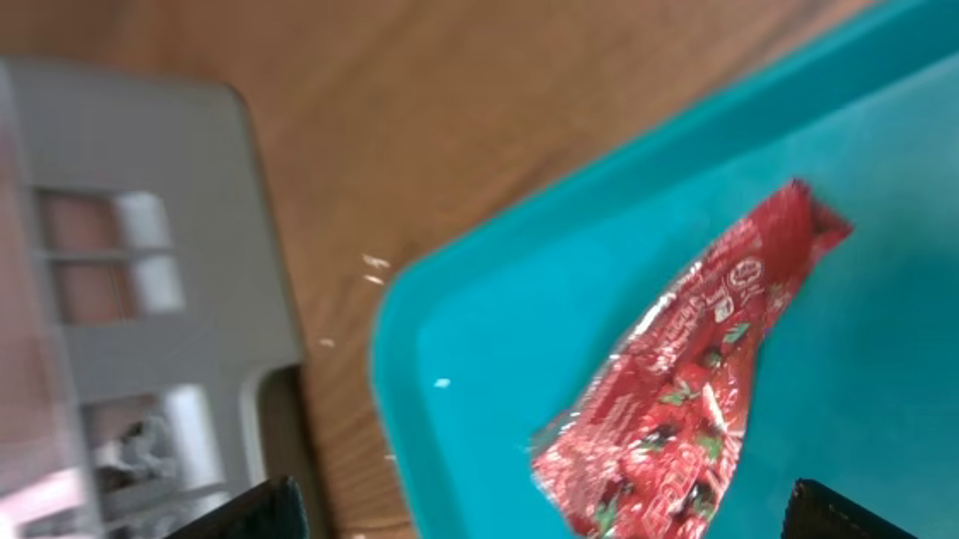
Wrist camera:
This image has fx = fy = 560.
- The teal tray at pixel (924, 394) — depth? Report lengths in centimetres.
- 14.8cm
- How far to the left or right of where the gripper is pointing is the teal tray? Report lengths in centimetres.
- 10.3cm to the right
